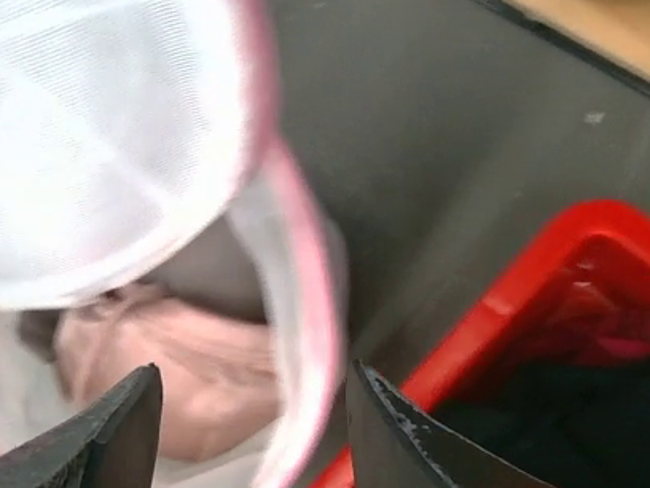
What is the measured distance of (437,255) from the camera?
0.335 metres

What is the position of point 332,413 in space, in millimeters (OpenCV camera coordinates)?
(4, 92, 335)

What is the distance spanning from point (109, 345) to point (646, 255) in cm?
23.6

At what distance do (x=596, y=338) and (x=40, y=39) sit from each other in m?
0.228

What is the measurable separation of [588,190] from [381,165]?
0.105 m

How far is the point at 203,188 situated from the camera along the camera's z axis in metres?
0.176

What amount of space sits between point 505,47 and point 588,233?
0.145 m

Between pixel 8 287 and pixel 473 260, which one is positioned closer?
pixel 8 287

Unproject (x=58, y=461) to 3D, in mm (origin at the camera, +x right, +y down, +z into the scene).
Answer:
(-38, 31, 83)

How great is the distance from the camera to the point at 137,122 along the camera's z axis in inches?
6.64

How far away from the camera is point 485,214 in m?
0.332

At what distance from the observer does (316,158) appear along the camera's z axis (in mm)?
366

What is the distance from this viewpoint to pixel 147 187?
177 millimetres

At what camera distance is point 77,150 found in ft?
0.564

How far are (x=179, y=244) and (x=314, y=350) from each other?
76mm

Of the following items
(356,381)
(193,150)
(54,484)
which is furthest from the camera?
(193,150)

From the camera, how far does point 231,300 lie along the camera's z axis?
0.303 metres

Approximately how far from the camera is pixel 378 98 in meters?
0.362

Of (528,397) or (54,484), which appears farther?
(528,397)

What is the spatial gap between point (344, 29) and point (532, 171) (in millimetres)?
137

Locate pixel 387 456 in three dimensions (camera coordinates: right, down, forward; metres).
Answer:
(0.010, 0.034, 0.099)

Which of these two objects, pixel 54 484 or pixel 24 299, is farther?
pixel 24 299

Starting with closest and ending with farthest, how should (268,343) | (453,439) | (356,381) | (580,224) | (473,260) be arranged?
1. (453,439)
2. (356,381)
3. (580,224)
4. (268,343)
5. (473,260)
